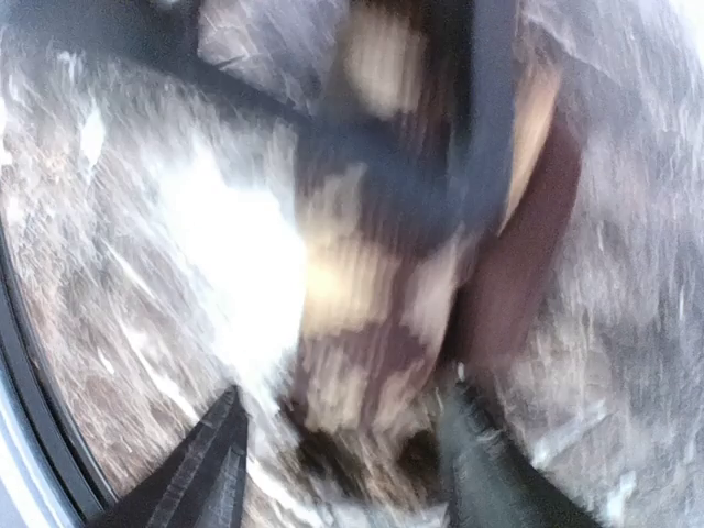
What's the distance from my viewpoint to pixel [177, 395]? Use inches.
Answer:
4.5 in.
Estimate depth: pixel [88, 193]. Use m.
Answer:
0.125 m.
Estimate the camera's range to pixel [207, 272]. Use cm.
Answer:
11.1 cm.
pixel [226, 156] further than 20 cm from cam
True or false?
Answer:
False.
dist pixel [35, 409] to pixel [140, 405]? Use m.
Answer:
0.084 m.
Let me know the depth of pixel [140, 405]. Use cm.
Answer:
11.9 cm.
